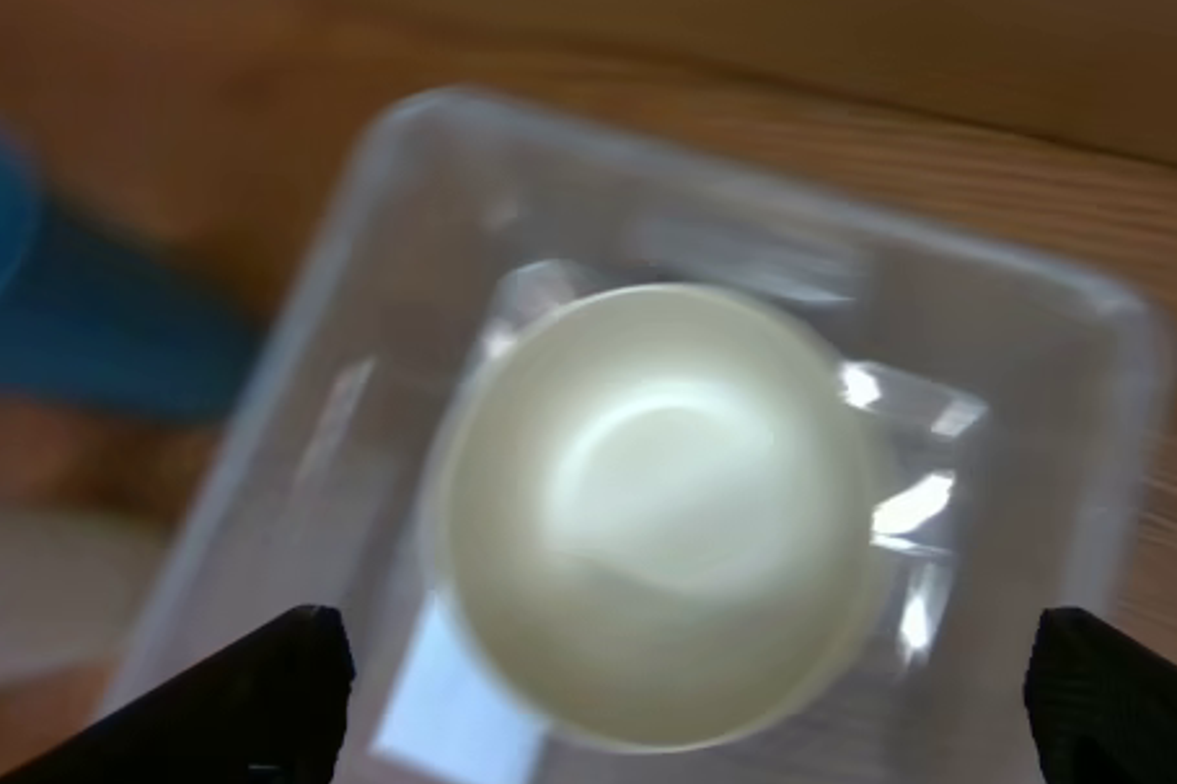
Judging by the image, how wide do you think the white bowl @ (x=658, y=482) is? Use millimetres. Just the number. 154
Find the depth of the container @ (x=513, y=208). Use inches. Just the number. 13.8
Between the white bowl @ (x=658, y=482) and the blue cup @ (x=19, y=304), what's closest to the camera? blue cup
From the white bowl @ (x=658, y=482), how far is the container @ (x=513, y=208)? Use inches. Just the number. 5.1
